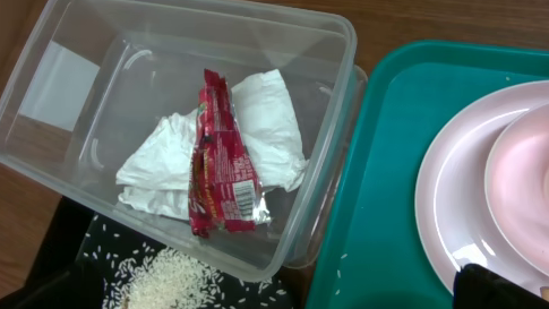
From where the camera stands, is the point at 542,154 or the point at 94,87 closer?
the point at 542,154

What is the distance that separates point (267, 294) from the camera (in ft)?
1.059

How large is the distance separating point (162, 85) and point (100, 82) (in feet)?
0.254

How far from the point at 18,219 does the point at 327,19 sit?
44.4 centimetres

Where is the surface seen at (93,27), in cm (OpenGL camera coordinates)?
(-19.7, 13.8, -39.9)

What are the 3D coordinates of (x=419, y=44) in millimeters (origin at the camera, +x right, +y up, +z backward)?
(123, 93, -308)

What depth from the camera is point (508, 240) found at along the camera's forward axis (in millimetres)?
241

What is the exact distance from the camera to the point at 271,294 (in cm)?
32.2

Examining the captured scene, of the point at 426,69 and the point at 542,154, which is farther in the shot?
the point at 426,69

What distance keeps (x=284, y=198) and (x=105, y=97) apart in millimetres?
263

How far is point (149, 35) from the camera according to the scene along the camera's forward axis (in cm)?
41.5

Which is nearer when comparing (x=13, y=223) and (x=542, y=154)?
(x=542, y=154)

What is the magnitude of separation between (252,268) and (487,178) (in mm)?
176

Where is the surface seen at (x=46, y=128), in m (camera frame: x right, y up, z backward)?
(-0.241, 0.028, -0.390)

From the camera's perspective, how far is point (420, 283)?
0.923ft

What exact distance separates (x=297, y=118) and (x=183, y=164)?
0.111m

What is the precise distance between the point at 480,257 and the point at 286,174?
158mm

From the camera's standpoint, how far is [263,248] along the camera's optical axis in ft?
1.039

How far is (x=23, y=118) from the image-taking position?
0.367 metres

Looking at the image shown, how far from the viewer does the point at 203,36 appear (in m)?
0.378

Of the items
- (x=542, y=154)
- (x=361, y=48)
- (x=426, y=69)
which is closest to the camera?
(x=542, y=154)

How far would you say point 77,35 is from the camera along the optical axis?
39.0cm

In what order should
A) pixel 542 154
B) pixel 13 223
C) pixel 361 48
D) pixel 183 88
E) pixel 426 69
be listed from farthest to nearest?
pixel 13 223 > pixel 183 88 > pixel 361 48 > pixel 426 69 > pixel 542 154
